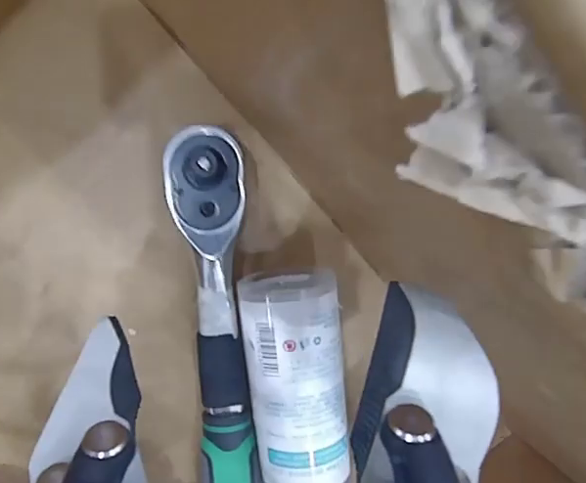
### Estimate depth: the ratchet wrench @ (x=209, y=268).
18.9 cm

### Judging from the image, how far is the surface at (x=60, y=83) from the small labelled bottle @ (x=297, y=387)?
15.1 cm

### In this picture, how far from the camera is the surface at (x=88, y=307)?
20.2 cm

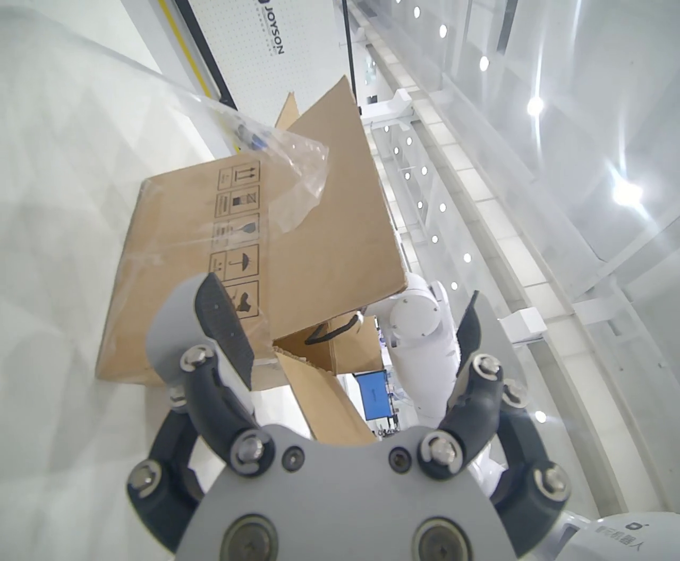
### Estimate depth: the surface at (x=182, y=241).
25.3 cm

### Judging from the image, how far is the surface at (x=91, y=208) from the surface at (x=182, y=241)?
8.6 cm

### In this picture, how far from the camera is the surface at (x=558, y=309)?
517.4 cm

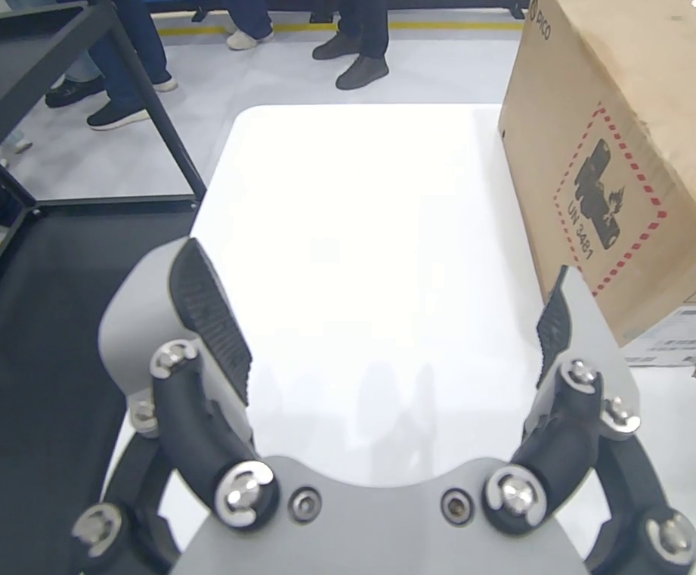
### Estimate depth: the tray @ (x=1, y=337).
59.5 cm

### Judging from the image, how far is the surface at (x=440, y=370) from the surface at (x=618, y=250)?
14.3 cm

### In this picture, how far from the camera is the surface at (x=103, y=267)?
65.0 cm

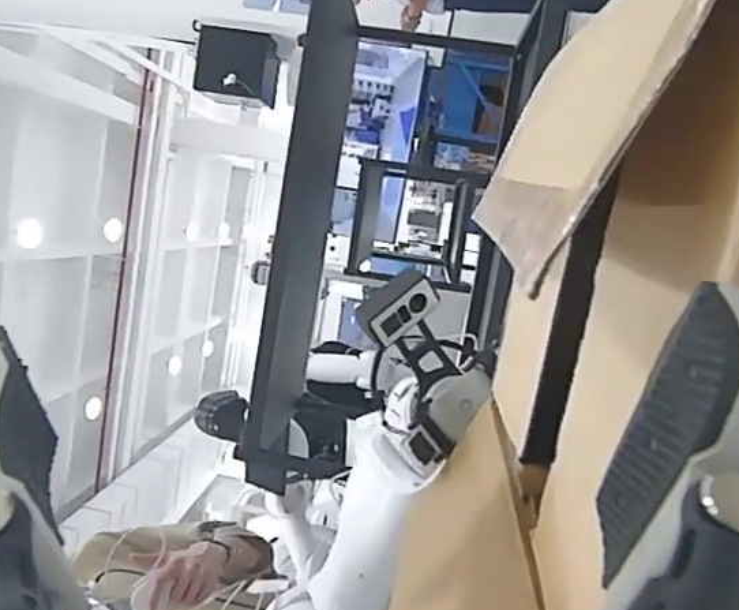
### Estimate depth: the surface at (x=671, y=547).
7.4 cm

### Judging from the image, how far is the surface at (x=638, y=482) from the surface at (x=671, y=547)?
1.8 cm

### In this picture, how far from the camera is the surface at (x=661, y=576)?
7.2 cm

